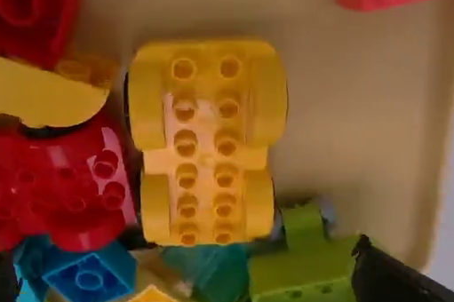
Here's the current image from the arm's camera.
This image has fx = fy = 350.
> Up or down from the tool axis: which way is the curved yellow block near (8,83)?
up
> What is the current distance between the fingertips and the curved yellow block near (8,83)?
84 mm
